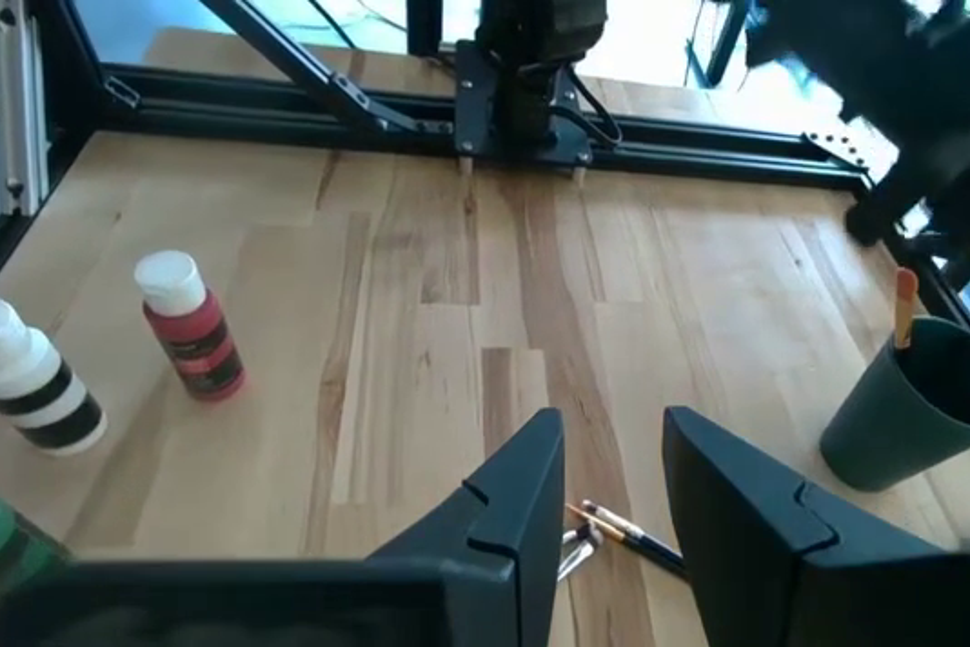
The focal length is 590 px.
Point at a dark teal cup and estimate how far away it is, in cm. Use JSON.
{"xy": [909, 420], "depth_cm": 33.2}
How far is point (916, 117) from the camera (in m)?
0.29
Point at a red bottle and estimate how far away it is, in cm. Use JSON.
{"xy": [182, 308], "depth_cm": 29.7}
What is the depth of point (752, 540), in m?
0.07
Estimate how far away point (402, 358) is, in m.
0.40
